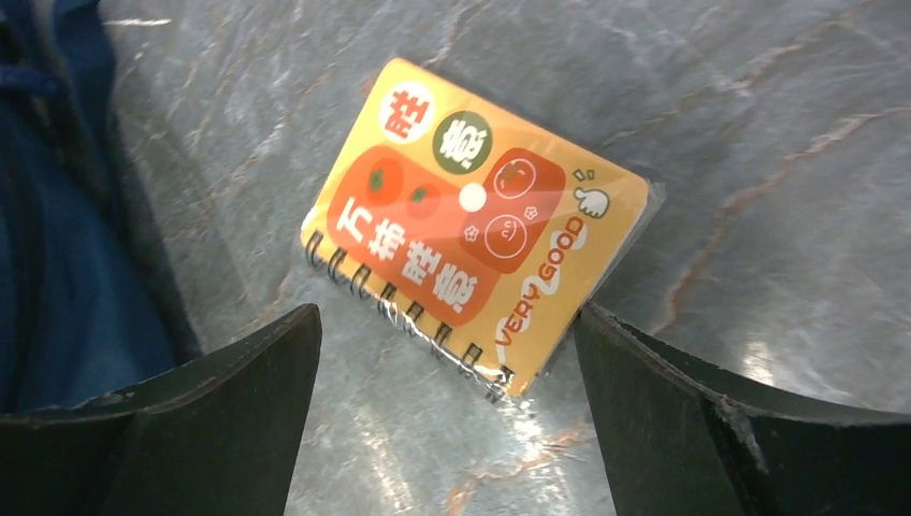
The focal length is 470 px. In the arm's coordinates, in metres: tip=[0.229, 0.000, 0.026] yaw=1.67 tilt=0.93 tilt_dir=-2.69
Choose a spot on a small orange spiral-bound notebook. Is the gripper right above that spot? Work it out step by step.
Small orange spiral-bound notebook: at (473, 226)
Where the gripper would land: (459, 308)
Gap right in the picture ≈ 0.005 m
Gap up in the picture ≈ 0.028 m
Picture right, in the arm's axes = (cos(yaw), sin(yaw)) = (cos(1.67), sin(1.67)) = (-0.099, 0.995)
Picture up, in the arm's axes = (-sin(yaw), cos(yaw)) = (-0.995, -0.099)
Move = gap right × picture right + gap up × picture up = 0.005 × (-0.099, 0.995) + 0.028 × (-0.995, -0.099) = (-0.028, 0.002) m
New position = tip + move = (0.229, 0.000) + (-0.028, 0.002) = (0.201, 0.002) m
Length of the move = √((-0.028)² + 0.002²) = 0.028 m
Lined up (within 0.02 m)? 0.028 ≥ 0.02, so no
